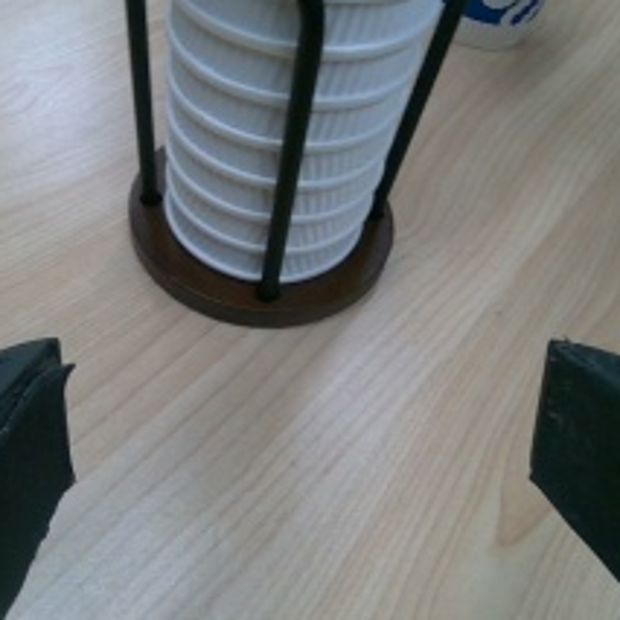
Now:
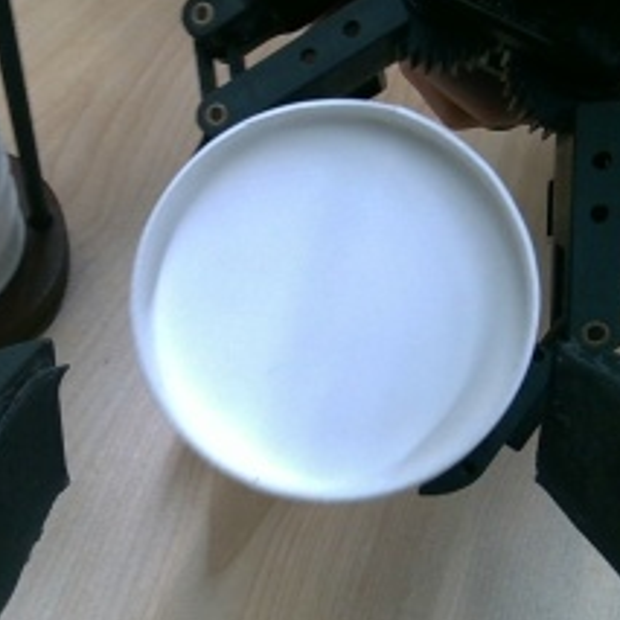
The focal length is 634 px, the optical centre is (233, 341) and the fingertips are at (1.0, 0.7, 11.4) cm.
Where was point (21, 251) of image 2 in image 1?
[360, 233]
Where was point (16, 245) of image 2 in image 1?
[361, 226]
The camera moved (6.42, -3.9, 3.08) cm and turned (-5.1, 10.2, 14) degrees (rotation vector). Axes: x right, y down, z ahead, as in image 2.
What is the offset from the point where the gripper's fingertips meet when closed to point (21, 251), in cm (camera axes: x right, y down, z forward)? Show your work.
Same point in image 1: (360, 233)
Lens distortion: small
With the camera's turn undone = (360, 233) rotated by (5.1, -10.2, -14) degrees = (211, 162)
Parallax in x = 211 - 21 = 190 px
Pixels from centre = 211 - 233 = -22 px
Depth = (focal length * move right - pixels from centre * move ahead) / parallax = (634 * 6.42 - (-22) * 3.08) / 190 = (4070.28 - (-67.76)) / 190 = 4138.04 / 190 = 21.8 cm
Right of the camera = (x - centre x) * depth / focal length = (21 - 233) * 21.8 / 634 = -7.3 cm
Down from the camera = (y - centre y) * depth / focal length = (251 - 341) * 21.8 / 634 = -3.1 cm
From the fingertips = (right, down, depth) - fingertips = (-7.3, -3.1, 21.8) - (1.0, 0.7, 11.4) = (-8.3, -3.8, 10.4) cm
Is that point where the fingertips would close? no
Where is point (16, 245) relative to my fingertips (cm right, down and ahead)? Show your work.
Same point in image 1: (361, 226)
Lens distortion: small
With the camera's turn undone = (361, 226) rotated by (5.1, -10.2, -14) degrees = (210, 155)
Parallax in x = 210 - 16 = 194 px
Pixels from centre = 210 - 233 = -23 px
Depth = (focal length * move right - pixels from centre * move ahead) / parallax = (634 * 6.42 - (-23) * 3.08) / 194 = (4070.28 - (-70.84)) / 194 = 4141.12 / 194 = 21.3 cm
Right of the camera = (x - centre x) * depth / focal length = (16 - 233) * 21.3 / 634 = -7.3 cm
Down from the camera = (y - centre y) * depth / focal length = (245 - 341) * 21.3 / 634 = -3.2 cm
From the fingertips = (right, down, depth) - fingertips = (-7.3, -3.2, 21.3) - (1.0, 0.7, 11.4) = (-8.3, -3.9, 9.9) cm
Is that point where the fingertips would close? no
